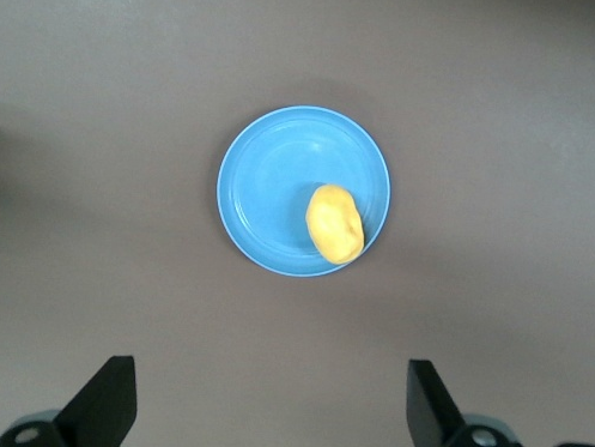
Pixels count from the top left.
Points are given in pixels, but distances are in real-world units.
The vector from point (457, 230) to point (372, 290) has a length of 0.13m.
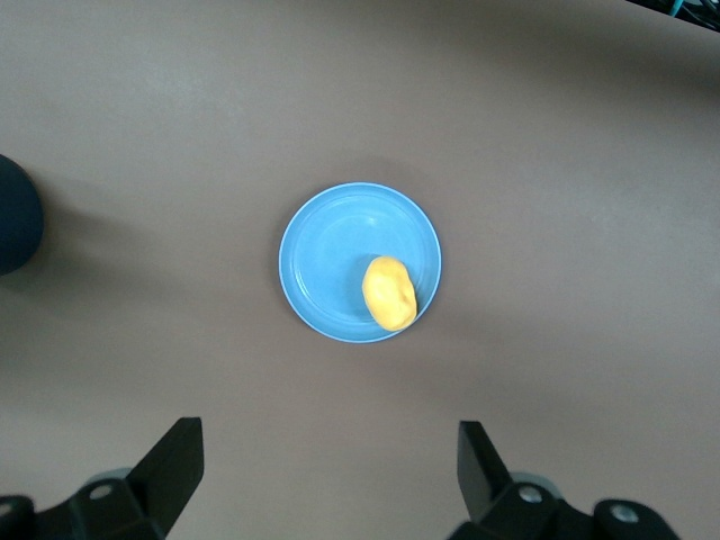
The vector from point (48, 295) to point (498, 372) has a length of 0.59m.
